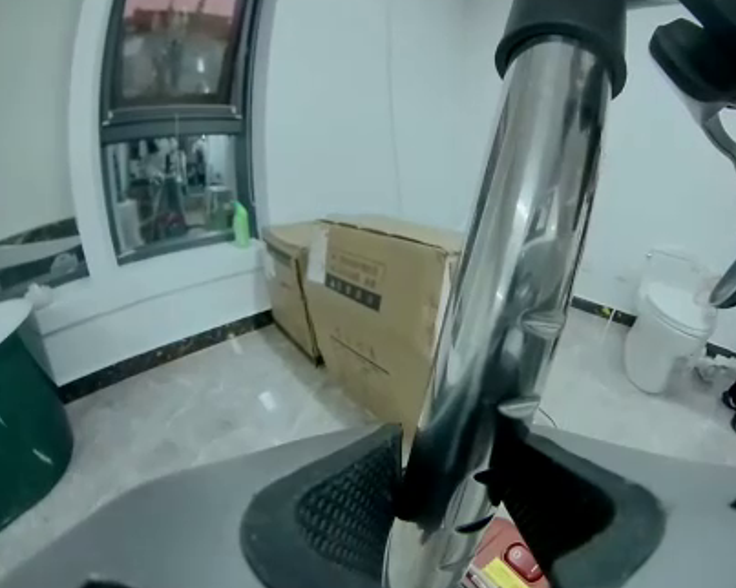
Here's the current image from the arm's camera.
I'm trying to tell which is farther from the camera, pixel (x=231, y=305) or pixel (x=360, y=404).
pixel (x=231, y=305)
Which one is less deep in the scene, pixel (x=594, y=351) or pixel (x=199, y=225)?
pixel (x=594, y=351)
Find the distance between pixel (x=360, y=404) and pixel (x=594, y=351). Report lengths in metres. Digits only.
1.266
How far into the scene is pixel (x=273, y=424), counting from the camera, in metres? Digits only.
0.970
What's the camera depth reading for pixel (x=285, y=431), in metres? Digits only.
0.941
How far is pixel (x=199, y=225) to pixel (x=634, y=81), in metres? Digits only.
2.668
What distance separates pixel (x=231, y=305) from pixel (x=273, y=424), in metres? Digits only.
0.694
